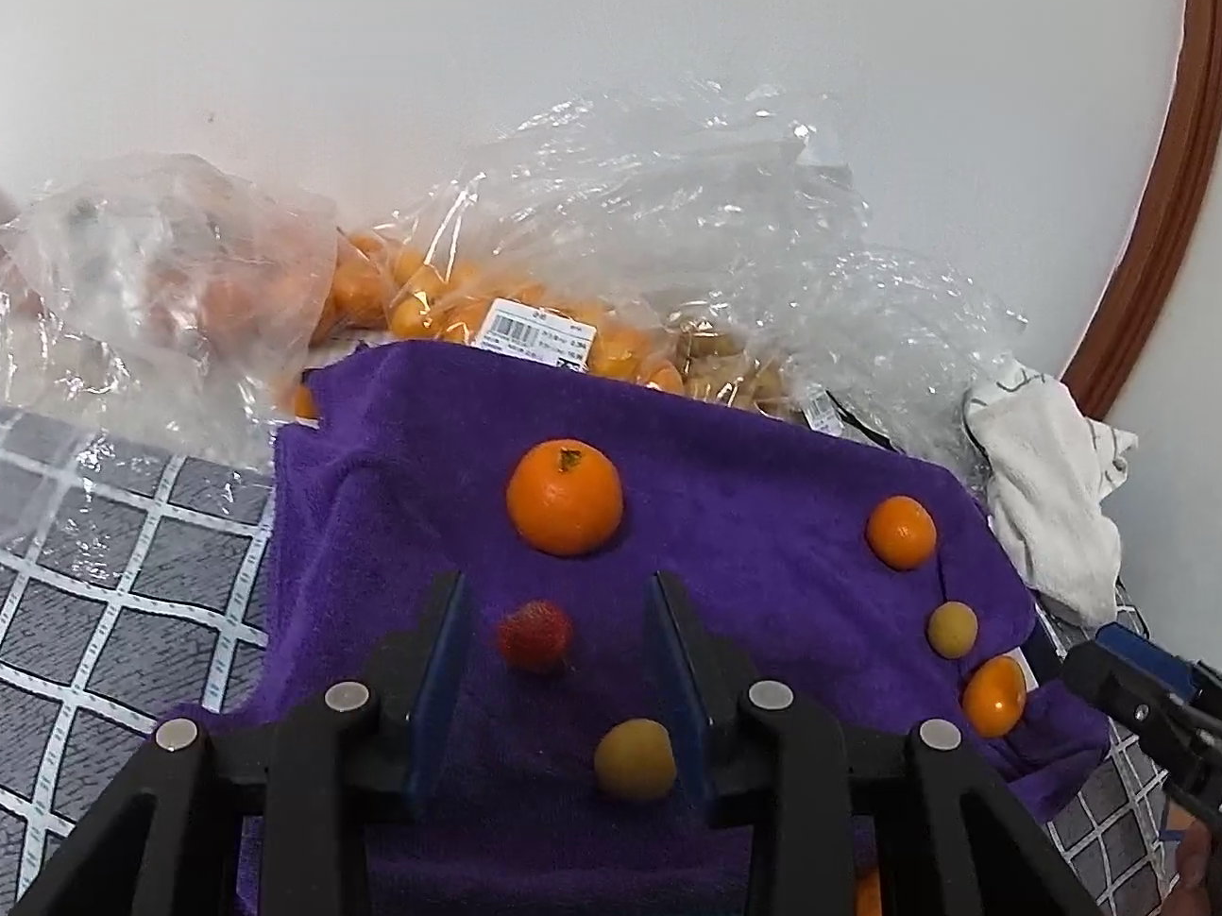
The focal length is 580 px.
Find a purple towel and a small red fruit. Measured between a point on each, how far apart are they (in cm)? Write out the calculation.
Purple towel: pixel (390, 497), depth ≈ 17.6 cm
Small red fruit: pixel (537, 633), depth ≈ 16.3 cm
Gap across the image ≈ 6.0 cm
Depth gap = 17.6 - 16.3 = 1.3 cm
Total distance = sqrt(gap across the image^2 + depth gap^2) = sqrt(6.0^2 + 1.3^2) = 6.1 cm
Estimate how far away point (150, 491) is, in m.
0.173
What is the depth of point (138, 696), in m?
0.120
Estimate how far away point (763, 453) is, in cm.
27.8
